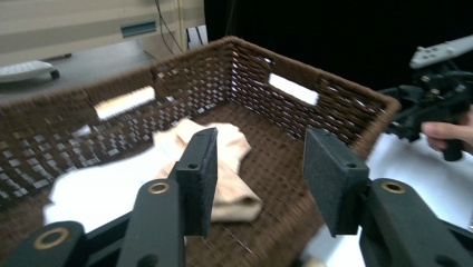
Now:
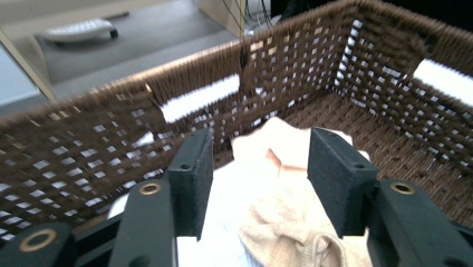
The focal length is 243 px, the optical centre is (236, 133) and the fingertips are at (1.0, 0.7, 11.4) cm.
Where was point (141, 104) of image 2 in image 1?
[80, 103]
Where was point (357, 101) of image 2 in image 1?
[247, 106]
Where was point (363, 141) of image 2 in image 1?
[249, 130]
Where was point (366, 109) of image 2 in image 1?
[253, 111]
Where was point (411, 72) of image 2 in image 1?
[267, 82]
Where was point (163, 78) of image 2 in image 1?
[95, 86]
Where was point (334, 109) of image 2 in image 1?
[231, 112]
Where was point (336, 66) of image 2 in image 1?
[230, 83]
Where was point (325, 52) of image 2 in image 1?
[217, 73]
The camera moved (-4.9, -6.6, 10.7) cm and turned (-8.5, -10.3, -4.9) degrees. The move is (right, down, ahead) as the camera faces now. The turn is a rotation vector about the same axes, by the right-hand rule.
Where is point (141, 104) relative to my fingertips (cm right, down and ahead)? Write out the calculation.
Same point in image 1: (80, 103)
Lens distortion: small
Without the rotation = (80, 103) rotated by (8.5, 10.3, 4.9) degrees = (136, 59)
Shift in y = 59 - 104 = -45 px
Pixels from centre = 59 - 133 = -74 px
Depth = (focal length × move down - pixels from centre × move ahead) / shift = (243 × (-6.6) - (-74) × 10.7) / (-45) = (-1603.8 - (-791.8)) / (-45) = -812 / (-45) = 18.0 cm
Right of the camera = (x - centre x) × depth / focal length = (141 - 236) × 18.0 / 243 = -7.0 cm
Down from the camera = (y - centre y) × depth / focal length = (104 - 133) × 18.0 / 243 = -2.1 cm
From the fingertips = (right, down, depth) - fingertips = (-7.0, -2.1, 18.0) - (1.0, 0.7, 11.4) = (-8.0, -2.8, 6.6) cm
Would the fingertips close on that exact spot? no
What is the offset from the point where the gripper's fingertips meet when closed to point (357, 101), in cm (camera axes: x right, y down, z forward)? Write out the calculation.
Same point in image 1: (247, 106)
Lens distortion: small
Without the rotation = (247, 106) rotated by (8.5, 10.3, 4.9) degrees = (297, 70)
Shift in x = 297 - 357 = -60 px
Pixels from centre = 297 - 236 = 61 px
Depth = (focal length × move right - pixels from centre × move ahead) / shift = (243 × (-4.9) - 61 × 10.7) / (-60) = (-1190.7 - 652.7) / (-60) = -1843.4 / (-60) = 30.7 cm
Right of the camera = (x - centre x) × depth / focal length = (357 - 236) × 30.7 / 243 = 15.3 cm
Down from the camera = (y - centre y) × depth / focal length = (101 - 133) × 30.7 / 243 = -4.0 cm
From the fingertips = (right, down, depth) - fingertips = (15.3, -4.0, 30.7) - (1.0, 0.7, 11.4) = (14.3, -4.7, 19.3) cm
Would the fingertips close on that exact spot? no
